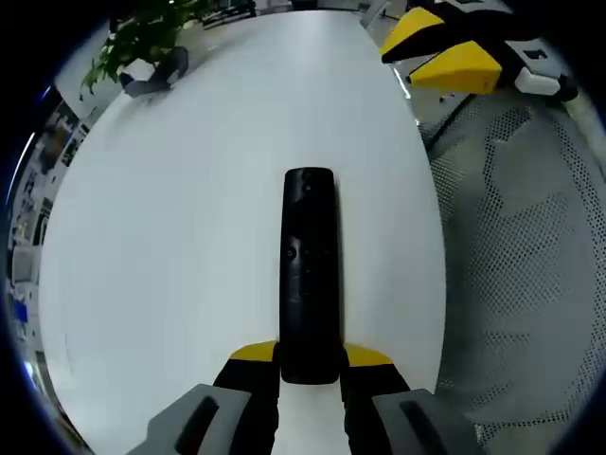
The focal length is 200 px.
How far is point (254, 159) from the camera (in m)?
0.166
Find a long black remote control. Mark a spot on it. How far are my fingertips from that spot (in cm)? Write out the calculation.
Where the fingertips would meet: at (309, 320), depth ≈ 12.4 cm
Long black remote control: at (310, 322), depth ≈ 11.0 cm
Ahead = object depth - fingertip depth = 11.0 - 12.4 = -1.4 cm
Right of the fingertips ≈ 0.1 cm
Down from the fingertips ≈ -0.5 cm
Straight-line distance = sqrt(ahead^2 + right^2 + down^2) = sqrt((-1.4)^2 + 0.1^2 + (-0.5)^2) = 1.5 cm
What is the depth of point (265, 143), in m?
0.172
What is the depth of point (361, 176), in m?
0.158
